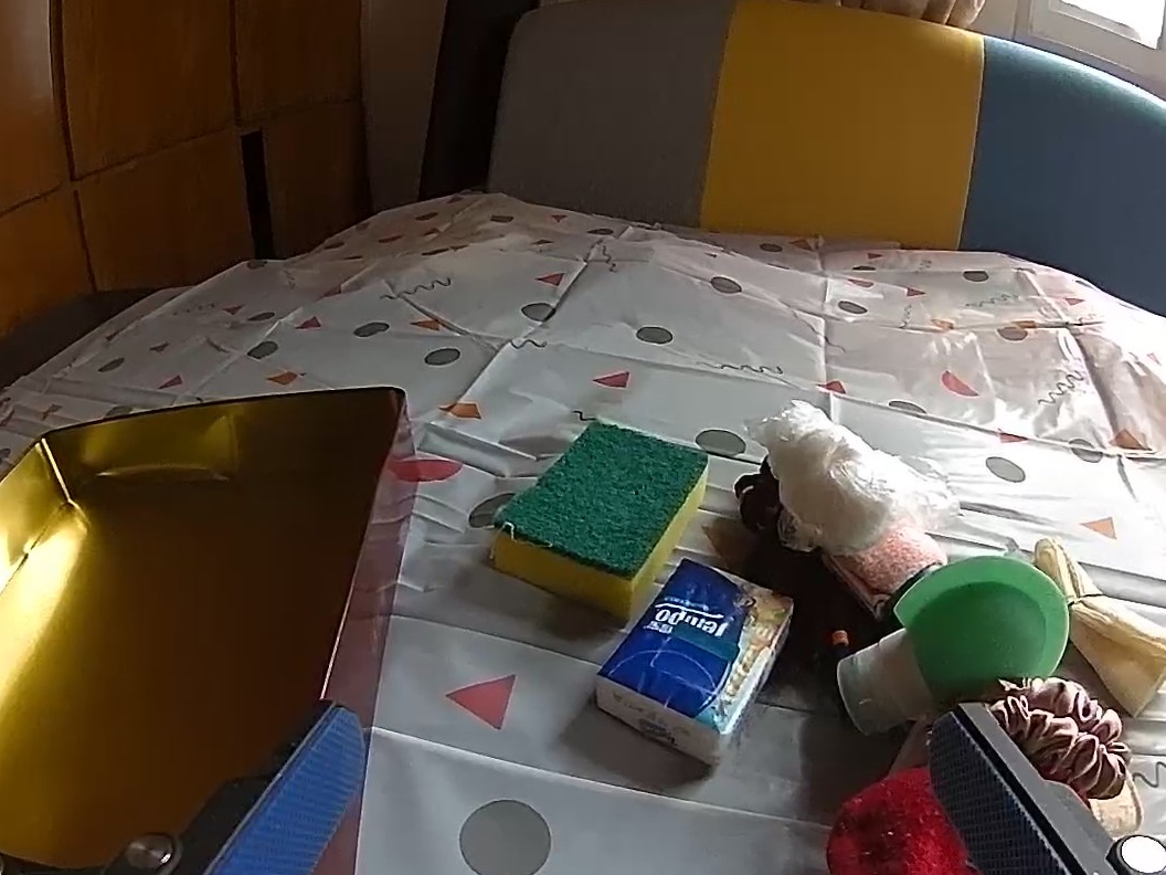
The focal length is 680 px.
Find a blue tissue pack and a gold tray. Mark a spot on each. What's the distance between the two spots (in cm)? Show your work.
Blue tissue pack: pixel (701, 650), depth ≈ 25.1 cm
Gold tray: pixel (142, 610), depth ≈ 27.1 cm
Offset in the image plane ≈ 27.4 cm
Depth offset = 27.1 − 25.1 = 2.0 cm
Straight-line distance = √(offset in the image plane² + depth offset²) = √(27.4² + 2.0²) = 27.5 cm
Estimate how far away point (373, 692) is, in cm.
24.3
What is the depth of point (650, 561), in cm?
29.6
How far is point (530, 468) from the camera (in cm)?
38.2
